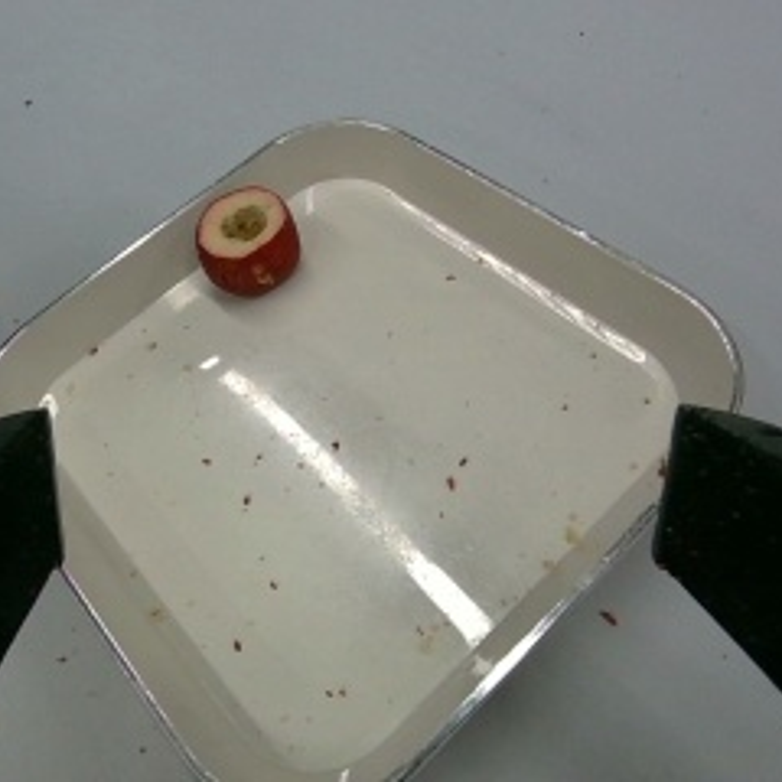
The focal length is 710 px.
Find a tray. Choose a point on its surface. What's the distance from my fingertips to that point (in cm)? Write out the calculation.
Where the fingertips would meet: pixel (348, 431), depth ≈ 11.2 cm
Tray: pixel (363, 448), depth ≈ 17.8 cm
Forward = object depth - fingertip depth = 17.8 - 11.2 = 6.6 cm
Right of the fingertips ≈ 0.9 cm
Down from the fingertips ≈ 0.8 cm
Straight-line distance = √(forward² + right² + down²) = √(6.6² + 0.9² + 0.8²) = 6.7 cm
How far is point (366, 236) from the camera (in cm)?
21.5
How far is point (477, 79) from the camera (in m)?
0.25
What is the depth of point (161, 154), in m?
0.26
